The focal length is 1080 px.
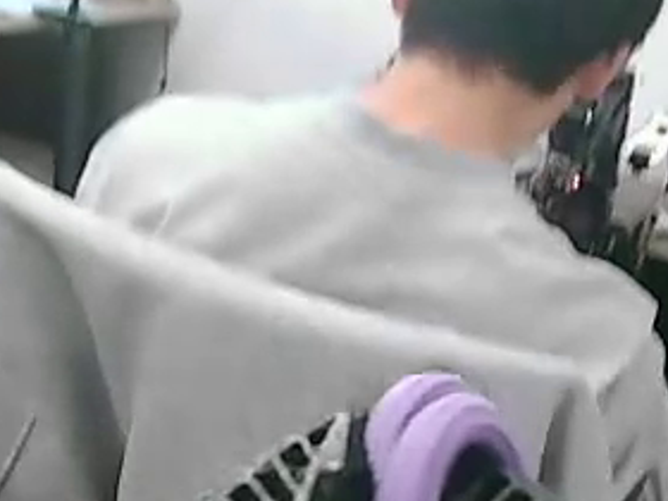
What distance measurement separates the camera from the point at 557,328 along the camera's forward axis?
0.727 m

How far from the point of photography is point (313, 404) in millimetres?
662

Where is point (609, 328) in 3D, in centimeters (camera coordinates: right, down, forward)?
(19.6, 5.5, 74.8)

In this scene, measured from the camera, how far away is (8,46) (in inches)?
85.42

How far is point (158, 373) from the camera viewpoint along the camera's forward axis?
0.697 meters

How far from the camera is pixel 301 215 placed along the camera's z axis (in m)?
0.736

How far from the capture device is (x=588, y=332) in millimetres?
737

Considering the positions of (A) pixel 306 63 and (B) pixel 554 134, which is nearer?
(B) pixel 554 134

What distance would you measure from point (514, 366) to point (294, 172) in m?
0.213

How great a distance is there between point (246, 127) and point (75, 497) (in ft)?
0.931

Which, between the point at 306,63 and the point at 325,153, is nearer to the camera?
the point at 325,153

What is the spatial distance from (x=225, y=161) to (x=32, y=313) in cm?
16.4

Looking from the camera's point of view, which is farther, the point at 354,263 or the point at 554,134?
the point at 554,134

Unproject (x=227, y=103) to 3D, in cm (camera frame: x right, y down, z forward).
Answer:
(-8.0, -11.2, 83.0)

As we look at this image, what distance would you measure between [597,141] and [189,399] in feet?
2.412

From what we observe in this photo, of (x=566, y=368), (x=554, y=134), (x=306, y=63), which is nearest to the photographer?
(x=566, y=368)

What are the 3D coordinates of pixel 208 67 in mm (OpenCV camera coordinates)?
(-289, -425, 2534)

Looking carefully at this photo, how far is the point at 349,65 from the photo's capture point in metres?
2.379

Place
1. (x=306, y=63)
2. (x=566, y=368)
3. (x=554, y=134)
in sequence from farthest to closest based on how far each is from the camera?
(x=306, y=63) > (x=554, y=134) > (x=566, y=368)

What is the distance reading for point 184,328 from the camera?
2.228 feet

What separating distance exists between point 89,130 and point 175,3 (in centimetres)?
41.7

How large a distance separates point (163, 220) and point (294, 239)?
0.096 meters

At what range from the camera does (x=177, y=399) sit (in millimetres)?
695
